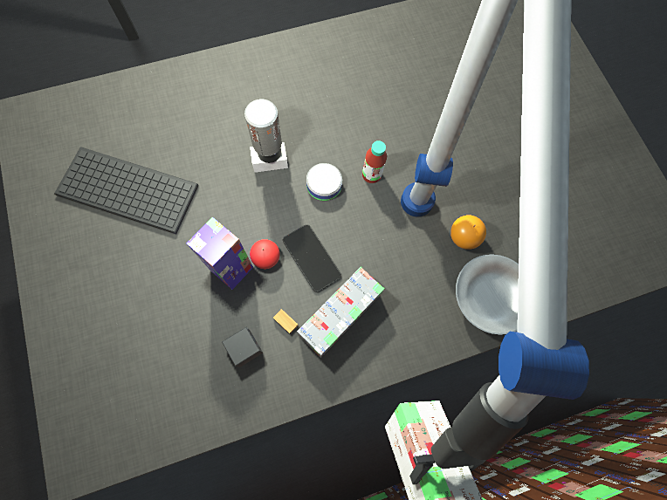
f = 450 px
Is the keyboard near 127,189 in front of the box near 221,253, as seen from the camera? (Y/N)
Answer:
N.
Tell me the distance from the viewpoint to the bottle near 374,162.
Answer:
Roughly 99.6 cm.
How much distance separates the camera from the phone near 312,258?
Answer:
Roughly 101.7 cm.
